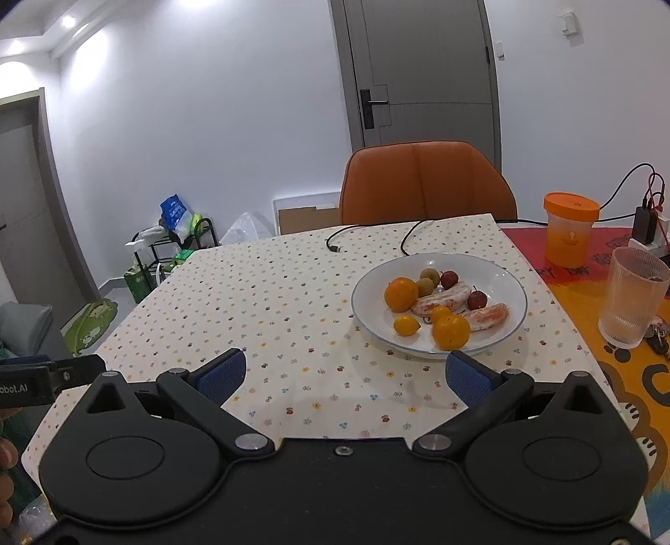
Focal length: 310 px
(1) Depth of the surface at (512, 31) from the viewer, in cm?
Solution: roughly 100.0 cm
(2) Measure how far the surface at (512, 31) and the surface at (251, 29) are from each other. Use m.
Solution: roughly 1.432 m
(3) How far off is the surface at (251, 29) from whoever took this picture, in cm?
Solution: roughly 135.6 cm
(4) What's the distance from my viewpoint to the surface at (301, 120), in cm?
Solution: roughly 163.4 cm
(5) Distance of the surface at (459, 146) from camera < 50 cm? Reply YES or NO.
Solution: NO
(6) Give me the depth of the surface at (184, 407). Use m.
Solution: roughly 0.066 m
